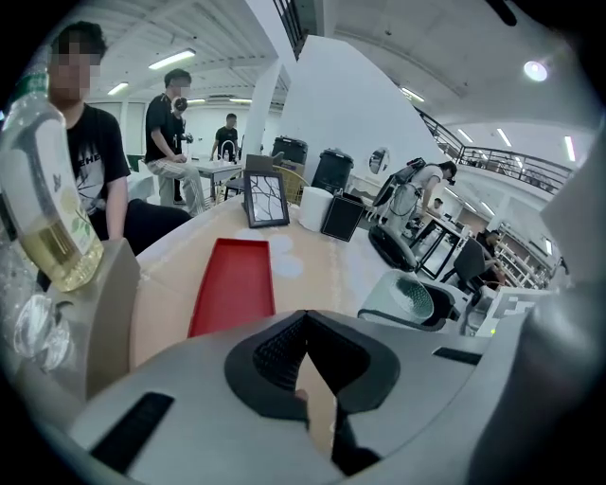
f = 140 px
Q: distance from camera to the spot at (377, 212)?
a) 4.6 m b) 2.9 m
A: b)
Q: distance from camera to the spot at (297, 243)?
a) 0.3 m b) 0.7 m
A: a)
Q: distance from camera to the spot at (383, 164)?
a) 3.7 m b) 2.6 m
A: b)
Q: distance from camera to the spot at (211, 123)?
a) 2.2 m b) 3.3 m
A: b)
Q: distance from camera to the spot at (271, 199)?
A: 0.4 m
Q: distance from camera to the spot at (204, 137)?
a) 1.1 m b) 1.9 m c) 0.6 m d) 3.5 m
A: d)
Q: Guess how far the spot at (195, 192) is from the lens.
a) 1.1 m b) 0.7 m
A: a)
